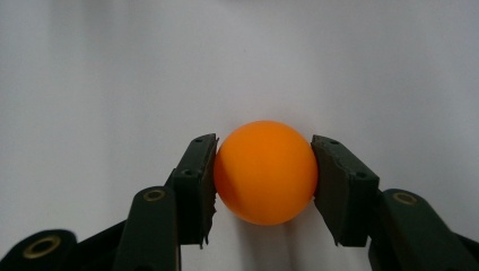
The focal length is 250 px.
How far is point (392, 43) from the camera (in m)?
0.12
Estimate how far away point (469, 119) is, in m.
0.11
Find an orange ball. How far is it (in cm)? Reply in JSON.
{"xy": [264, 173], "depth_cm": 6.7}
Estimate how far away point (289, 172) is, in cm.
6.7
